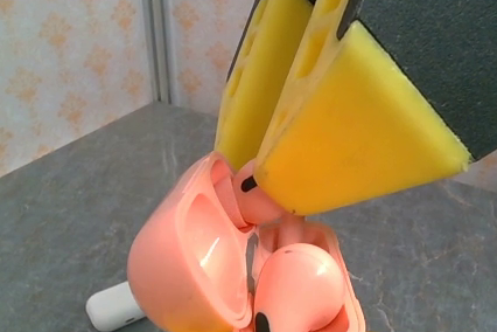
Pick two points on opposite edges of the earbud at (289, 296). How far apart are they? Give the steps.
Real span ≈ 1.4 cm
Endpoints: (254, 296), (343, 296)
Span in pixels = 343 - 254 = 89 px
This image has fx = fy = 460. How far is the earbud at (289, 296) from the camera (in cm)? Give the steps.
Distance from the camera = focal length · real span / span in pixels = 460 · 1.4 / 89 = 7.2 cm
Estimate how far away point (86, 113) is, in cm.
77.8
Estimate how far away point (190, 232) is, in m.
0.071
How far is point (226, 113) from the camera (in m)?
0.137
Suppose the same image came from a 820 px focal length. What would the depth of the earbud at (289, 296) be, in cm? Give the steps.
Distance from the camera = focal length · real span / span in pixels = 820 · 1.4 / 89 = 12.9 cm
